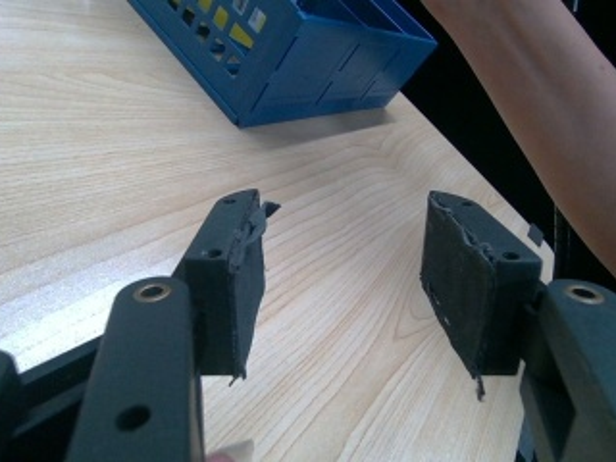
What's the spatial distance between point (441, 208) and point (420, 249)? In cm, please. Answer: 24.5 cm
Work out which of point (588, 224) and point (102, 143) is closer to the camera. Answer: Point (102, 143)
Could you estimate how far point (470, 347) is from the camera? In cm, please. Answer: 8.6 cm
